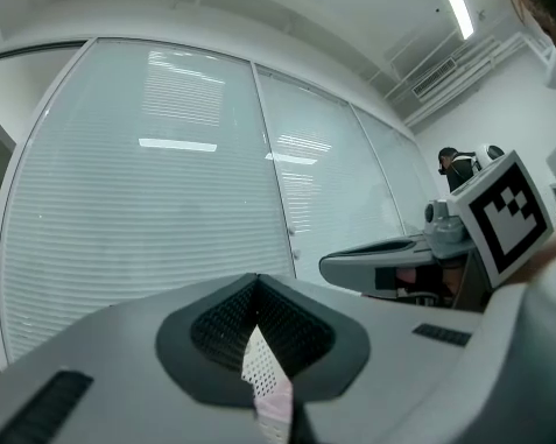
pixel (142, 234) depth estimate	18.6 in
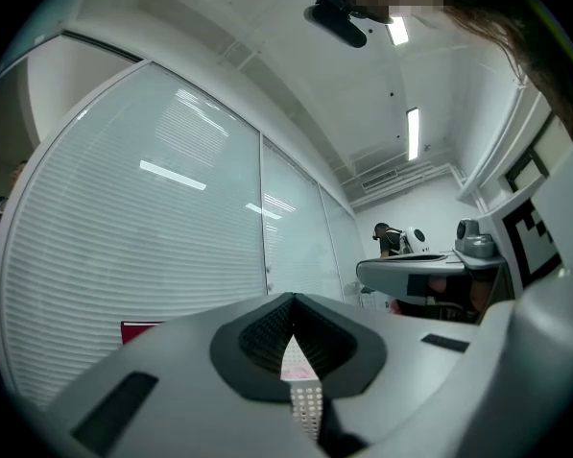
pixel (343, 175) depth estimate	138.6 in
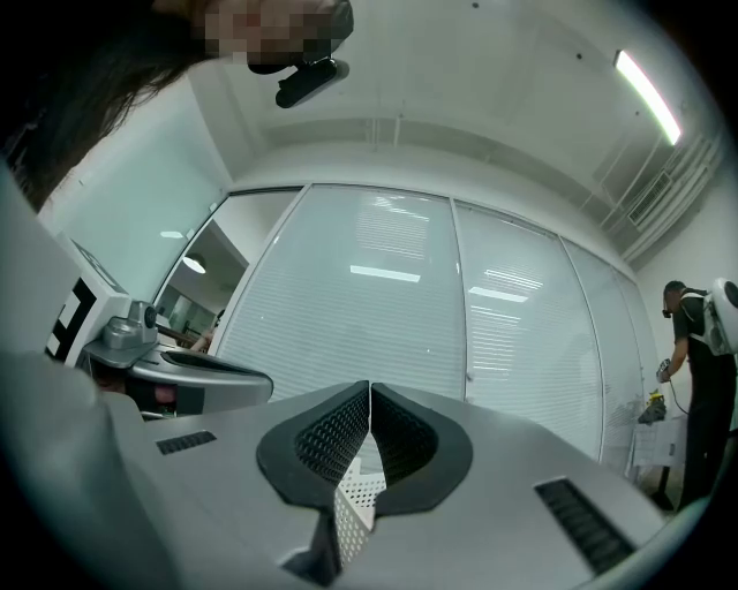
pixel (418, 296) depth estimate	30.7 in
